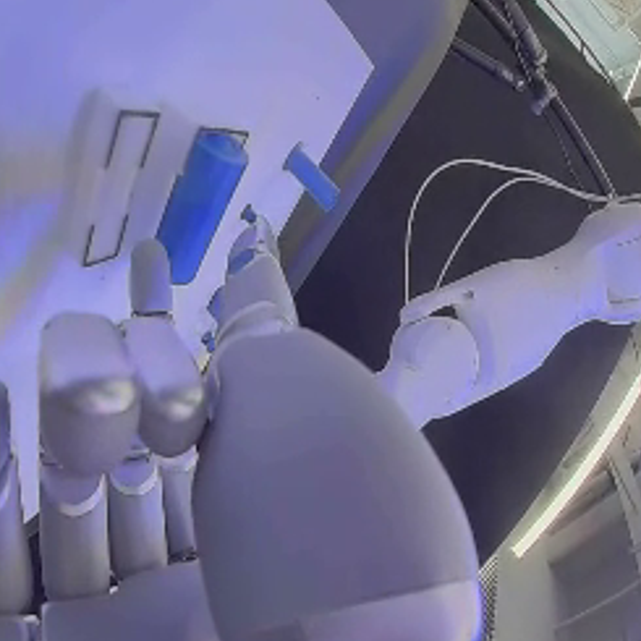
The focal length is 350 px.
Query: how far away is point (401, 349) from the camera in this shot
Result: ~35.9 cm
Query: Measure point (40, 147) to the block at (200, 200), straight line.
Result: ~6.6 cm
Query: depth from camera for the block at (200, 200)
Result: ~13.6 cm
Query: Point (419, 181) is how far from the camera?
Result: ~69.8 cm
